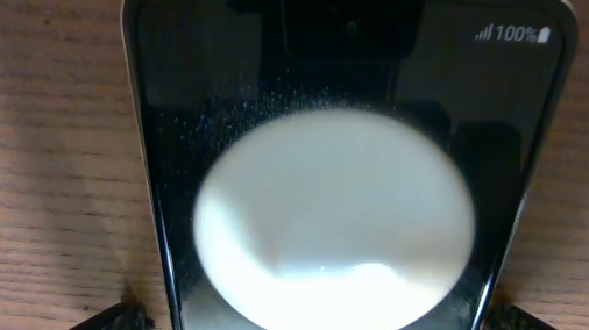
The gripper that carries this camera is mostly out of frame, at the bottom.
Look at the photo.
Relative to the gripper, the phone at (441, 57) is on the right.
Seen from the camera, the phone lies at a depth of 0.060 m.
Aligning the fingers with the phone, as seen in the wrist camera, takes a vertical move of 0.065 m up.
